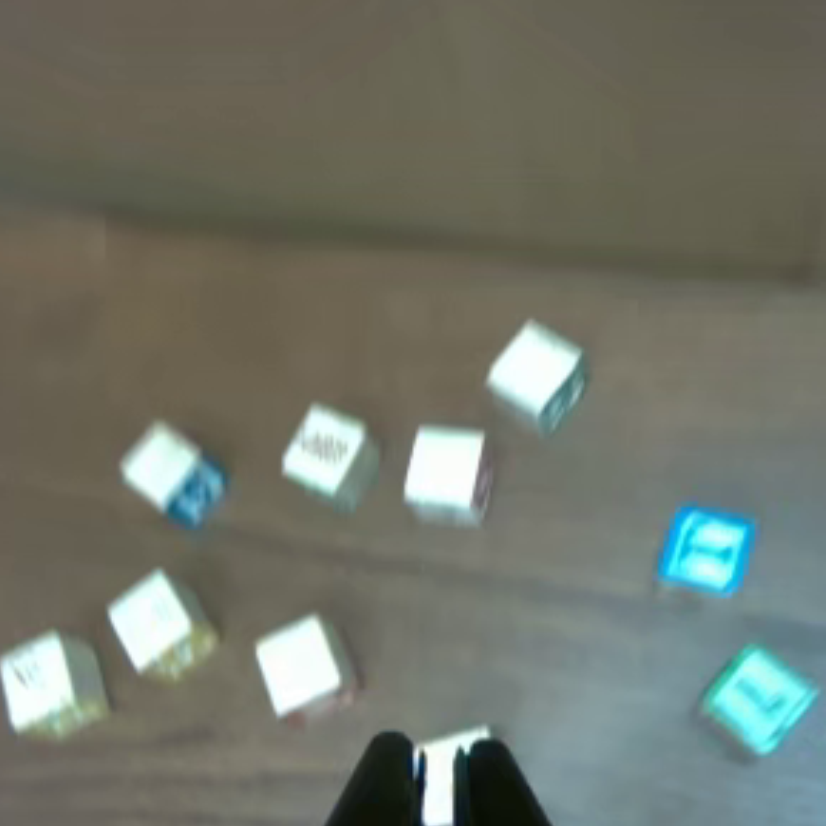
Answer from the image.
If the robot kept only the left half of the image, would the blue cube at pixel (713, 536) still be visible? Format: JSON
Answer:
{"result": "no"}
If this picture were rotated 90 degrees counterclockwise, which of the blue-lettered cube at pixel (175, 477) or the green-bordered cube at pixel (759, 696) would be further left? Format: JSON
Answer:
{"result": "the blue-lettered cube"}
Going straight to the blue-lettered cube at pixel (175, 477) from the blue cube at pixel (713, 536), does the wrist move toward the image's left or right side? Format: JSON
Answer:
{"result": "left"}
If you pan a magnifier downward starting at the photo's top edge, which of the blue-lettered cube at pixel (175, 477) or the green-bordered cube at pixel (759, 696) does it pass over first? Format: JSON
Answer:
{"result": "the blue-lettered cube"}
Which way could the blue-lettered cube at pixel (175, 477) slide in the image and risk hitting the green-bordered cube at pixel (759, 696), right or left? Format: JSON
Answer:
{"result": "right"}
